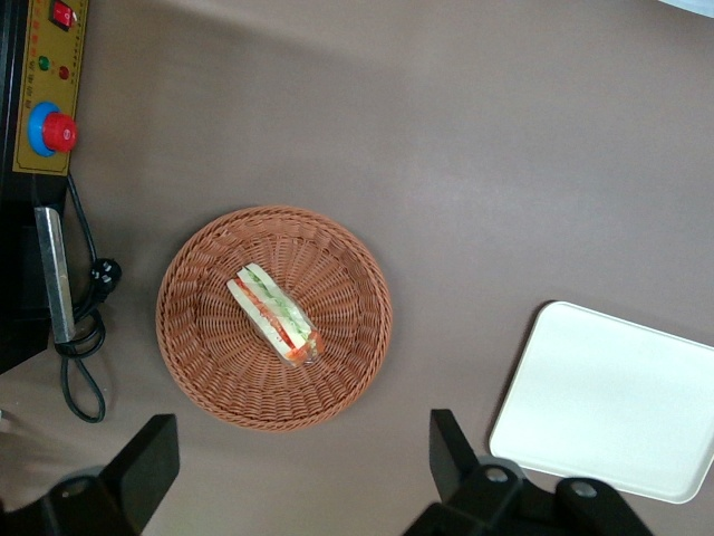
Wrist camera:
If you want to line up with the sandwich, is it a left or a right move?
Left

How much approach distance remains between the fingertips and the sandwich, in m?
~0.340 metres

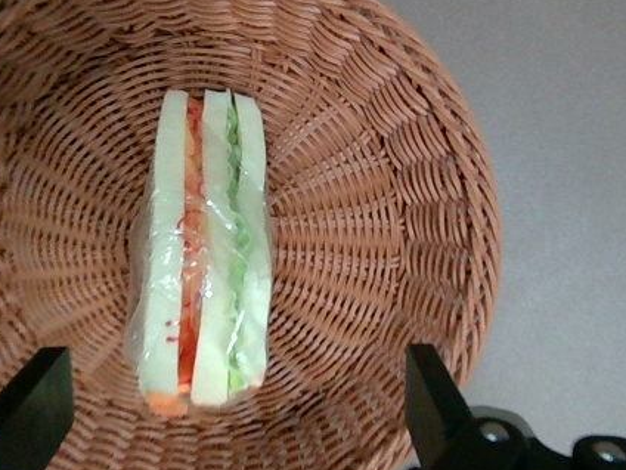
If you want to line up with the sandwich, is it a left or a right move?
Left

How much approach distance remains between the fingertips and the sandwich, in m?
~0.064 metres

